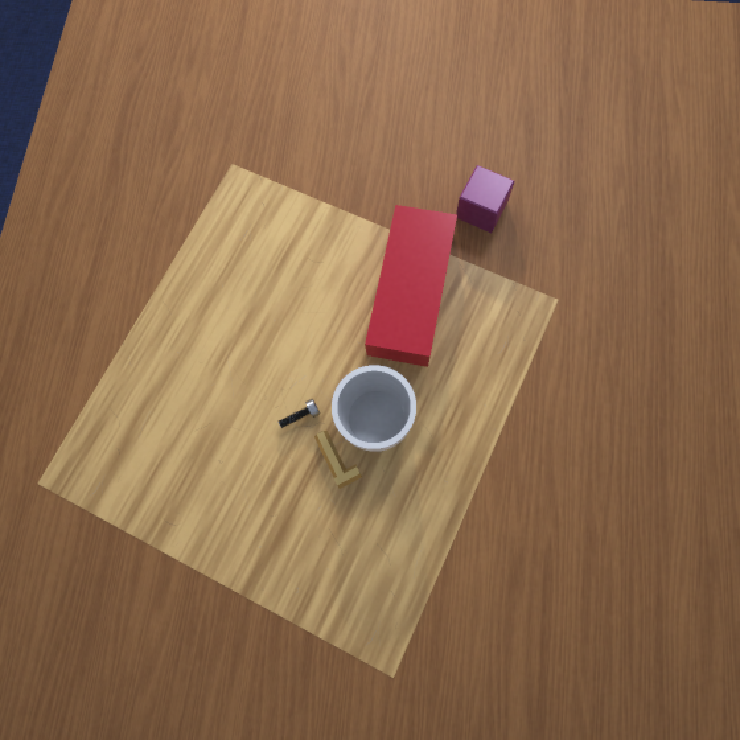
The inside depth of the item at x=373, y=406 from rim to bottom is 1.5 in.
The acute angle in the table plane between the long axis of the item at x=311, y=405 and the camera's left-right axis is 27°.
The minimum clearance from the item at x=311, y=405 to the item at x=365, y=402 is 0.6 in.
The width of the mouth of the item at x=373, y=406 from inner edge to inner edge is 1.6 in.
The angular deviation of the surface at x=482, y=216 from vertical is 1°.
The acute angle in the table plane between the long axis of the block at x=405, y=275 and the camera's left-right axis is 78°.
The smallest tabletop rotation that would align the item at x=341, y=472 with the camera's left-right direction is 63°.
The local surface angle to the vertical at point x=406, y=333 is 90°.
